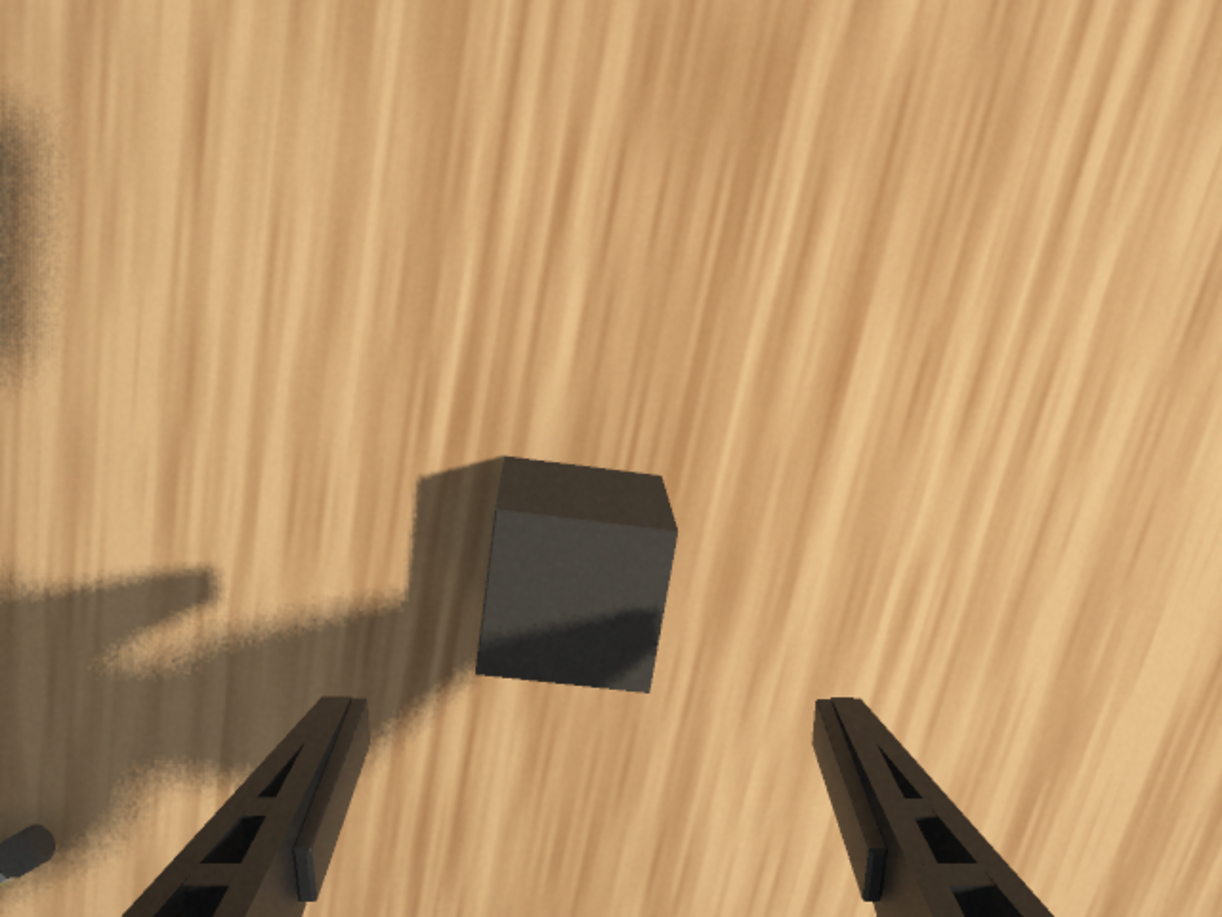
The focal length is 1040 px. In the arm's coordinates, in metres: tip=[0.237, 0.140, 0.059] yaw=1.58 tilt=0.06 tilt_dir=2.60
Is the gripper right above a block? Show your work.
Block: pixel (577, 575)
Spot straight below the gripper: (585, 590)
Error right in the picture ≈ -0.001 m
Error up in the picture ≈ 0.003 m
Picture right, in the arm's axes = (cos(yaw), sin(yaw)) = (cos(1.58), sin(1.58)) = (-0.009, 1.000)
Picture up, in the arm's axes = (-sin(yaw), cos(yaw)) = (-1.000, -0.009)
Move = error right × picture right + error up × picture up = -0.001 × (-0.009, 1.000) + 0.003 × (-1.000, -0.009) = (-0.003, -0.001) m
Target = tip + move = (0.237, 0.140) + (-0.003, -0.001) = (0.234, 0.139) m
Length of the move = √((-0.003)² + (-0.001)²) = 0.003 m
Lined up (within 0.02 m)? 0.003 < 0.02, so yes
